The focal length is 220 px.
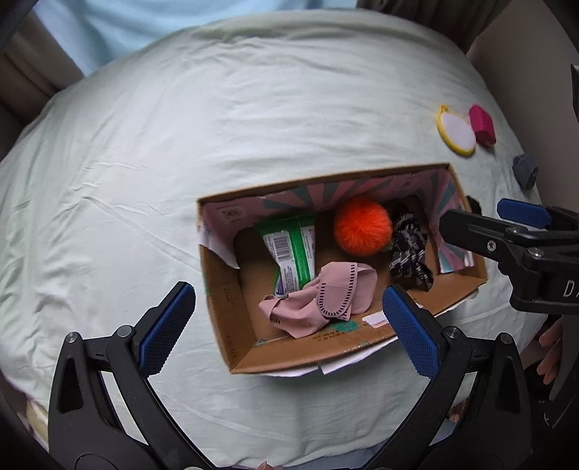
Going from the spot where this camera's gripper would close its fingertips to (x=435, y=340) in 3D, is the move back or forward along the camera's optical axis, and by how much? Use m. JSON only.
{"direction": "back", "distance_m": 0.068}

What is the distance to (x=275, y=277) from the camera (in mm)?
275

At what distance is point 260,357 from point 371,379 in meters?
0.180

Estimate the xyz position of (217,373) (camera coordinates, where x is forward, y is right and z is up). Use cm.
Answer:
(24.4, -9.8, -20.6)

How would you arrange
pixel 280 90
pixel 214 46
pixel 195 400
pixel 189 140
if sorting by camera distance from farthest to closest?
pixel 214 46 → pixel 280 90 → pixel 189 140 → pixel 195 400

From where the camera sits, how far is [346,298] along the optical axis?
22.5 centimetres

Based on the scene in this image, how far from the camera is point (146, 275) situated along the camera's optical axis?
274 mm

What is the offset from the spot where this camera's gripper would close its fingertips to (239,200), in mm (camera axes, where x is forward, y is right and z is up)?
(87, -49, 59)

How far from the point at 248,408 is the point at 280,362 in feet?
0.519

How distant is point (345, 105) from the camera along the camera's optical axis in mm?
354

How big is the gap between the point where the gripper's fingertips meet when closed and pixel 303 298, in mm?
109

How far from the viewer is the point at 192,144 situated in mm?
327

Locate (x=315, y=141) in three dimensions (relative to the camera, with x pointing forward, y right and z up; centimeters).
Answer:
(33.3, 4.2, 13.0)

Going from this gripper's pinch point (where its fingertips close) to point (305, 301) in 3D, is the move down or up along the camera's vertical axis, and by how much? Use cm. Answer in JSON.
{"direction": "down", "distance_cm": 4.8}

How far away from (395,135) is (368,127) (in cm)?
5.3

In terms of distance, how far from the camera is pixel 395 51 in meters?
0.399

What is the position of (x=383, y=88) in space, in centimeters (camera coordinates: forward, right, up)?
(36.9, 19.6, 28.3)

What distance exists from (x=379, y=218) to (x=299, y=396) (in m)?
0.260

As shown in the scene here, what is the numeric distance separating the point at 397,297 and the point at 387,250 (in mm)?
205

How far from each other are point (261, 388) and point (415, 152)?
44.9 centimetres

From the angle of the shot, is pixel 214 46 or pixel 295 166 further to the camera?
pixel 214 46

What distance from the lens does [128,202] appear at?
30.0 centimetres

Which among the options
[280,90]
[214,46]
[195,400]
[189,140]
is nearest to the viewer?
[195,400]

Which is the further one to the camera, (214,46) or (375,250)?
(214,46)

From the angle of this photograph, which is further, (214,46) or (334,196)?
(214,46)

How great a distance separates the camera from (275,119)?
0.342m

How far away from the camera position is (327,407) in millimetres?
232
